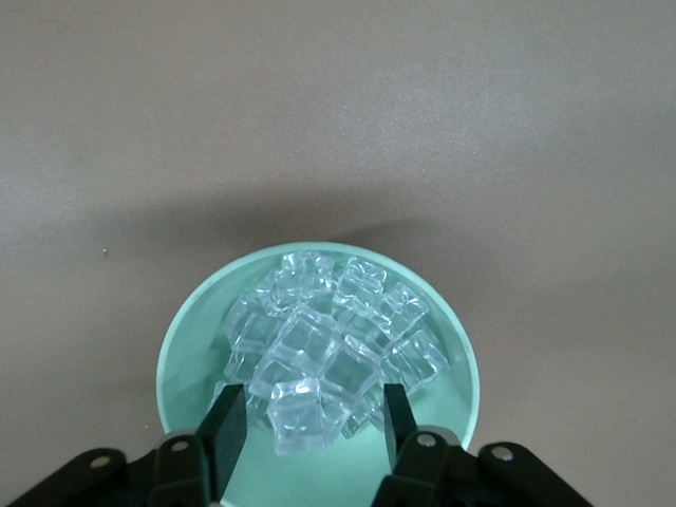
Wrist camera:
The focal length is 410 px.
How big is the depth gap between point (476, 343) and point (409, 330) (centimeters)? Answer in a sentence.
The depth offset of point (476, 343) relative to point (409, 330) is 3.4 cm.
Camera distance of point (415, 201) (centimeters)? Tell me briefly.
Point (415, 201) lies at roughly 20.4 cm from the camera.
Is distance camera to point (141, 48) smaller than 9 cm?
no
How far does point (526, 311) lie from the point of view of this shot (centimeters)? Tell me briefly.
The depth of point (526, 311) is 21.3 cm.
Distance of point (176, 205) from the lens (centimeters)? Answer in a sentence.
In this image, the depth of point (176, 205) is roughly 20.9 cm.
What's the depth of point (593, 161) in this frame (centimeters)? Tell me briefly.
The camera is separated from point (593, 161) by 19.7 cm.
